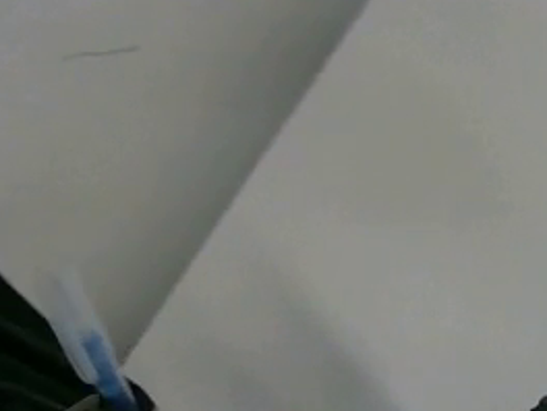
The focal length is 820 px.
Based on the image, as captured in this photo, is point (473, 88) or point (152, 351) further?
point (152, 351)

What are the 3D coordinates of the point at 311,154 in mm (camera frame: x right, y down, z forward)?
(37, -47, 779)

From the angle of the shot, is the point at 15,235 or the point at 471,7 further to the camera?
the point at 15,235

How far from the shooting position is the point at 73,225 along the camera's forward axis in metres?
0.876

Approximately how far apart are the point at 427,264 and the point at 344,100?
0.223 meters

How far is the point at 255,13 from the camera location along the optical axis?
2.867 ft

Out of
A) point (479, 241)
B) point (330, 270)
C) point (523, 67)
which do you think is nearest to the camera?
point (479, 241)

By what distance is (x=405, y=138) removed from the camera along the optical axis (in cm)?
69.5

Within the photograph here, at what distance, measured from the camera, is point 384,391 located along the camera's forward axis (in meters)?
0.590

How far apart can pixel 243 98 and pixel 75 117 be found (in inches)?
7.05

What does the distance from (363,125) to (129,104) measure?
0.253m

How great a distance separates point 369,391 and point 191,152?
39.3 cm

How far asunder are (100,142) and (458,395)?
18.71 inches

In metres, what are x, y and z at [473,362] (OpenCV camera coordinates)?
(0.137, 0.107, 0.544)

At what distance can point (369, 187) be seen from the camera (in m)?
0.701

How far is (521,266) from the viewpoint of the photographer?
0.551 meters

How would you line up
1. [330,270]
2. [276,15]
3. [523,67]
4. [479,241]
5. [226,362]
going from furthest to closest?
[276,15], [226,362], [330,270], [523,67], [479,241]

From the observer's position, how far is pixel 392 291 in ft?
2.060

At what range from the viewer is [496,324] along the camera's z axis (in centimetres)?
54.4

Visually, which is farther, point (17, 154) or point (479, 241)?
point (17, 154)

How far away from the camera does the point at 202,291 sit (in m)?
0.815

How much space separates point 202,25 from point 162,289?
29.8 cm

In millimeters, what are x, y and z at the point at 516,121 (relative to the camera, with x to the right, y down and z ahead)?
(184, -63, 613)
